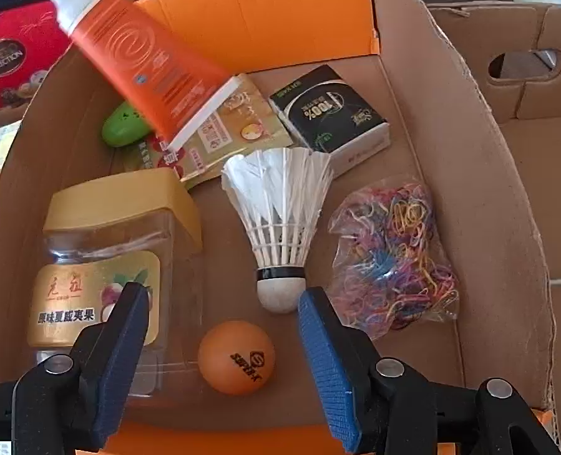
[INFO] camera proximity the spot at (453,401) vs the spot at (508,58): The spot at (453,401).
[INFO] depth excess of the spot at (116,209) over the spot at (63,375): 12 centimetres.
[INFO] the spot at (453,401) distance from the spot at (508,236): 8 centimetres.
